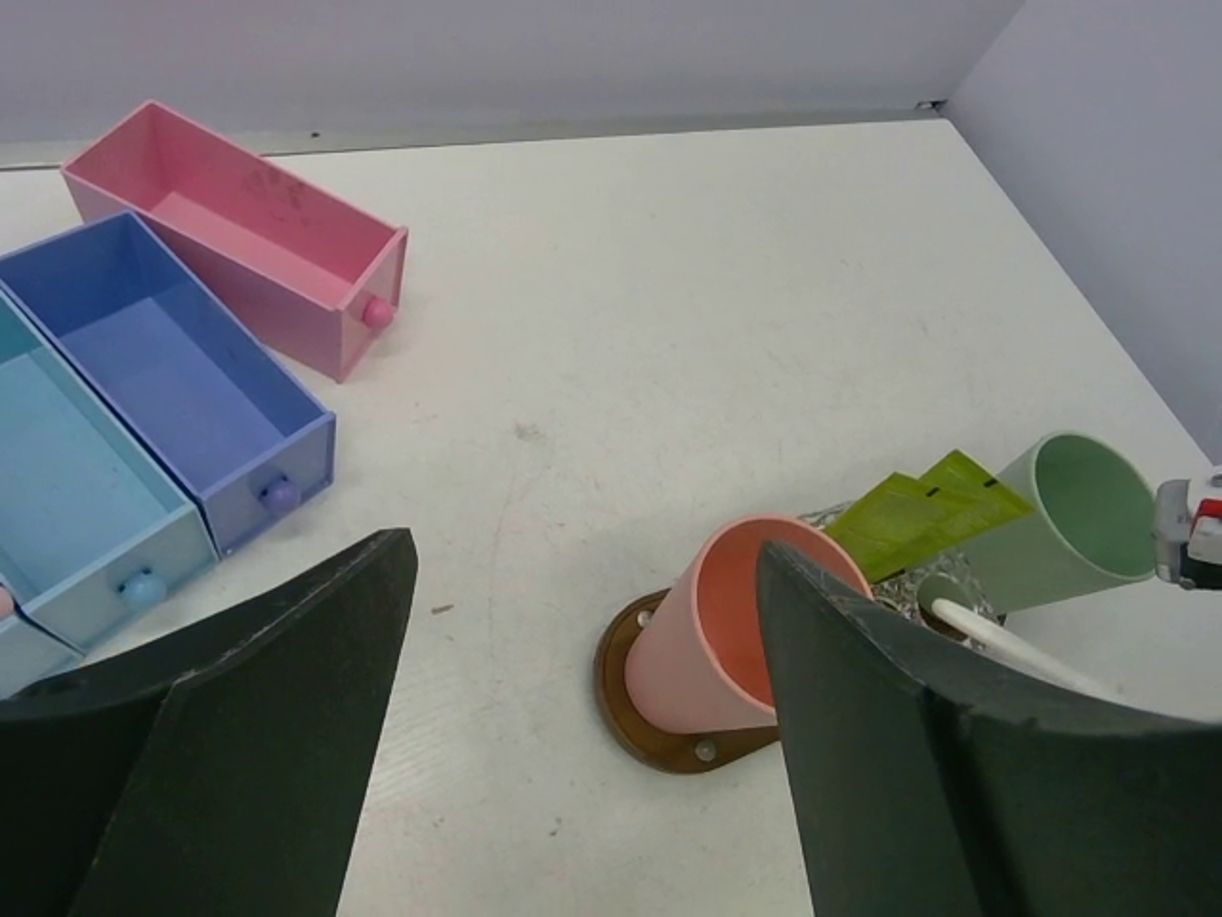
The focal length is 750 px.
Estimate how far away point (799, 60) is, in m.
0.72
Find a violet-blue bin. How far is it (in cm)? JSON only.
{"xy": [231, 425], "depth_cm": 43.0}
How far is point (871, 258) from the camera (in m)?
0.68
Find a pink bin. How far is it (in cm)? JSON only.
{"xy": [308, 268], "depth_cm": 48.5}
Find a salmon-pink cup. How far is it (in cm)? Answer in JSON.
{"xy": [697, 667], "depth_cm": 30.1}
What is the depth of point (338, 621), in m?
0.11
